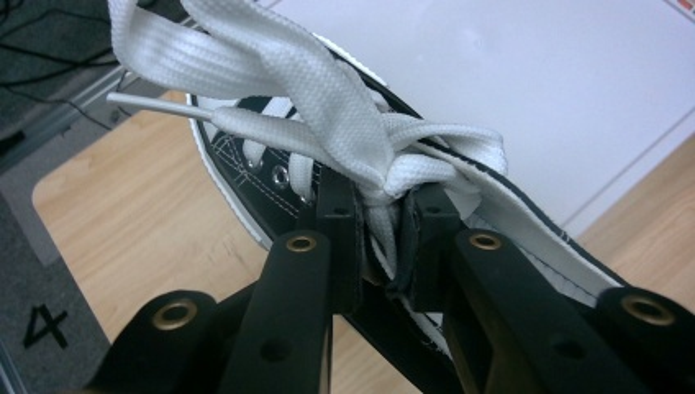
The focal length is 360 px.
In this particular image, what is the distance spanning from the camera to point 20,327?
1035 millimetres

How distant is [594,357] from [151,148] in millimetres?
469

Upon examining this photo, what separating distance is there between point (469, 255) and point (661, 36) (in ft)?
0.93

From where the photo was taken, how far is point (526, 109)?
0.24 metres

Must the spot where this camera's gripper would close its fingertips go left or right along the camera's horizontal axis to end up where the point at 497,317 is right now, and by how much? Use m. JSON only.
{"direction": "right", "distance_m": 0.020}

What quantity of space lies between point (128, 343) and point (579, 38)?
0.31 m

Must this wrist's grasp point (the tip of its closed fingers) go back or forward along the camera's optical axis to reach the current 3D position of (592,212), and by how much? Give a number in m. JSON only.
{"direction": "forward", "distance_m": 0.106}

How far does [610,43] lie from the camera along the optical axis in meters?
0.25

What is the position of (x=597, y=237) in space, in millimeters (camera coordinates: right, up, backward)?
(263, -42, -373)

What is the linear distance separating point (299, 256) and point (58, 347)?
1313 mm

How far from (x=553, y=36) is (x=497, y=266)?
252mm

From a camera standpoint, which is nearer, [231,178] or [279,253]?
[279,253]

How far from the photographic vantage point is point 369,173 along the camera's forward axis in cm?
9.7

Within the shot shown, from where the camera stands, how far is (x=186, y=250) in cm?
39.3

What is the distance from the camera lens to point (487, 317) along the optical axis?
62mm

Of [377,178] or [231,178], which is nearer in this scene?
[377,178]

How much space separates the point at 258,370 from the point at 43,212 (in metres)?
0.50

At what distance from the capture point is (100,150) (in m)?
0.43

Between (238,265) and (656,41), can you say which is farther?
(238,265)

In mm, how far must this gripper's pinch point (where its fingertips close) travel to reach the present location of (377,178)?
10

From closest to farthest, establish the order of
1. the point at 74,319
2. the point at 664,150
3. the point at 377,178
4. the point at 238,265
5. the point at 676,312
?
the point at 676,312, the point at 377,178, the point at 664,150, the point at 238,265, the point at 74,319

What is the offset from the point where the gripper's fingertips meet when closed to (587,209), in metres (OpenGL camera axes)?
(0.141, -0.012, -0.108)

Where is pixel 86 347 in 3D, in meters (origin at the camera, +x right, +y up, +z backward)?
(-0.745, -0.426, -1.004)

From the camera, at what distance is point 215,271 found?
386 millimetres

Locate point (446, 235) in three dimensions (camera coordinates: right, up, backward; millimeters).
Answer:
(24, -9, -85)

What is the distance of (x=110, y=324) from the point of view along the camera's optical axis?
0.38 metres

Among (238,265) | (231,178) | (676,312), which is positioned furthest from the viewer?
(238,265)
